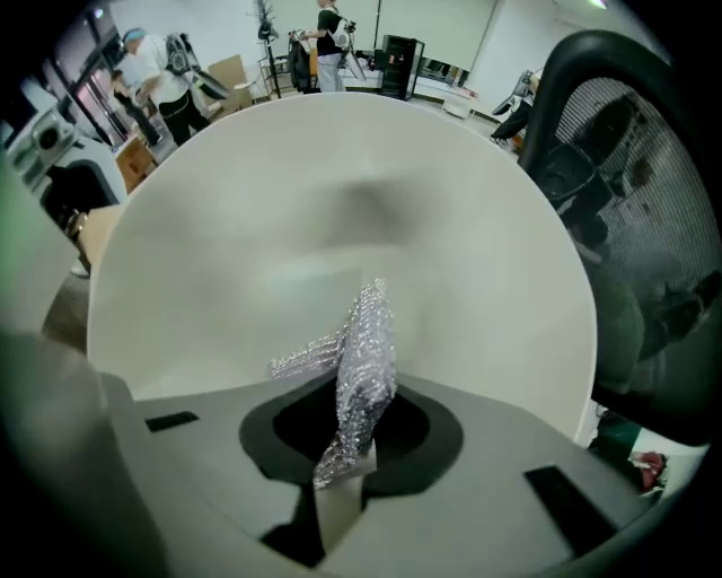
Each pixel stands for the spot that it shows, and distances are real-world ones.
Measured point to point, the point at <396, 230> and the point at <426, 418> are 11.6cm apart.
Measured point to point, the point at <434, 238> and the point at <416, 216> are 2.2cm apart.
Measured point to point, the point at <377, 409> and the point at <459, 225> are 12.4cm apart.
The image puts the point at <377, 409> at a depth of 7.2cm.
